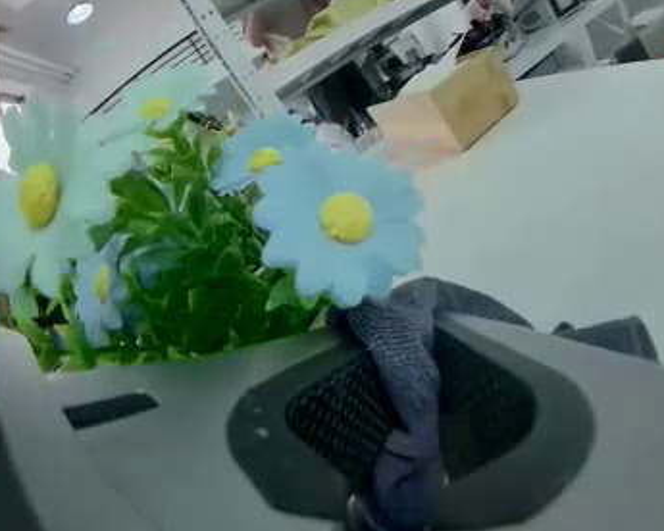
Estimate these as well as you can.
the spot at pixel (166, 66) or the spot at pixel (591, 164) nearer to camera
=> the spot at pixel (591, 164)
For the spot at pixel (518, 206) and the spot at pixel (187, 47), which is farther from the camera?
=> the spot at pixel (187, 47)
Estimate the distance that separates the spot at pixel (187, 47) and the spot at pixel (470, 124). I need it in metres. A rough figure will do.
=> 7.74 metres
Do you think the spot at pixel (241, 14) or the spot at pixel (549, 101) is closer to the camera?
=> the spot at pixel (549, 101)
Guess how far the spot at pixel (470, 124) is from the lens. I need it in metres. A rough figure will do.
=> 0.26 metres
